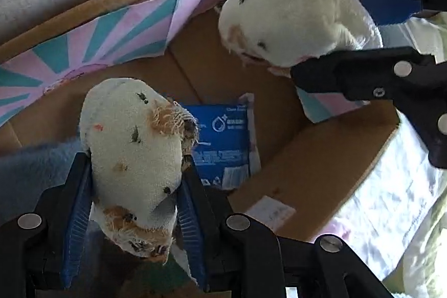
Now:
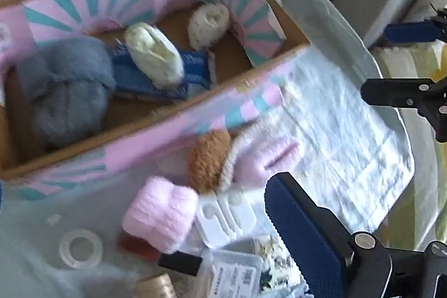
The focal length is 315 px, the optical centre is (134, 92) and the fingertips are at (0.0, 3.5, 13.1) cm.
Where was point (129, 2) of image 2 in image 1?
[125, 37]
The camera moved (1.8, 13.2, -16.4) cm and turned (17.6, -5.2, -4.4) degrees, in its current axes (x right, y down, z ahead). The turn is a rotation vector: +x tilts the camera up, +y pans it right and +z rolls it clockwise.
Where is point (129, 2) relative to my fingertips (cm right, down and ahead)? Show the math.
In image 1: (125, 37)
Lens distortion: small
Corrected for the turn = (125, 37) rotated by (-17.6, 5.2, 4.4) degrees = (154, 135)
Disparity in y = 135 - 2 = 133 px
Pixels from centre = 135 - 92 = 43 px
Depth = (focal length * move down - pixels from centre * move ahead) / disparity = (315 * 13.2 - 43 * (-16.4)) / 133 = (4158 - (-705.2)) / 133 = 4863.2 / 133 = 36.6 cm
Right of the camera ~ -0.6 cm
Down from the camera ~ -10.7 cm
From the fingertips = (right, down, depth) - fingertips = (-0.6, -10.7, 36.6) - (0.0, 3.5, 13.1) = (-0.6, -14.2, 23.5) cm
Between the fingers? no
